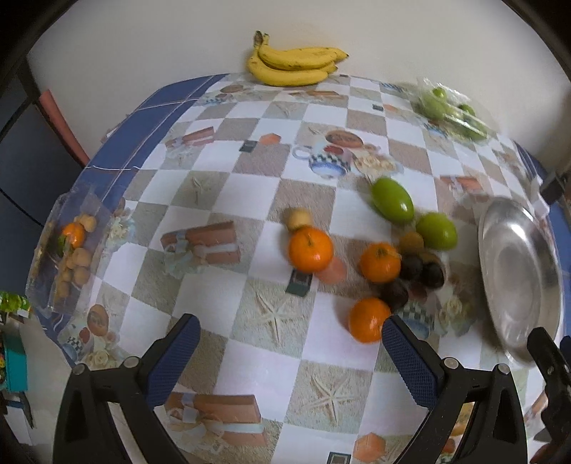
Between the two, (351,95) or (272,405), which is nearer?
(272,405)

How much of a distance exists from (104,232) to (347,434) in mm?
394

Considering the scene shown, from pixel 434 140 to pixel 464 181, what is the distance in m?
0.089

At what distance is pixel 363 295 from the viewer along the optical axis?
0.190m

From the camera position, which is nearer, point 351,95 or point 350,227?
point 350,227

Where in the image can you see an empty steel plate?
(518, 271)

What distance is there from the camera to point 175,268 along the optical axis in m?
0.212

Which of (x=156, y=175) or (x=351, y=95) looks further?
(x=351, y=95)

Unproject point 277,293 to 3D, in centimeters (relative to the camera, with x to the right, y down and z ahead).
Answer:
(-1.1, 3.9, 19.6)

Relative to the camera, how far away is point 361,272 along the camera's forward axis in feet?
0.655

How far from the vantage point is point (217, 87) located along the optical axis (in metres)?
0.384

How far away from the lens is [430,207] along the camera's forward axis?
225 millimetres

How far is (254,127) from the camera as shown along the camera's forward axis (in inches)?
11.63

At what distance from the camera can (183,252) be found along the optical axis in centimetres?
21.9

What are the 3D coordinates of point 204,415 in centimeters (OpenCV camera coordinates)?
(-7.7, 15.0, 14.8)

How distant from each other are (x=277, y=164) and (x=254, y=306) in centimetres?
17.3

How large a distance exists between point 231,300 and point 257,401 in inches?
3.79

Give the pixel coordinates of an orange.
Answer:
(74, 233)

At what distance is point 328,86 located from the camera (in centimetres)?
35.3
